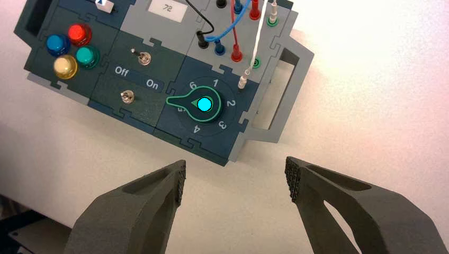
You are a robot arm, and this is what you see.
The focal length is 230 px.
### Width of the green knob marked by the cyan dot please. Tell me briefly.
About 3.6 centimetres.

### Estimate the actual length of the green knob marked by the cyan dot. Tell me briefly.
Around 6.4 centimetres long.

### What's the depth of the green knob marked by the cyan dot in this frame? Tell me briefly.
Somewhere near 26.1 centimetres.

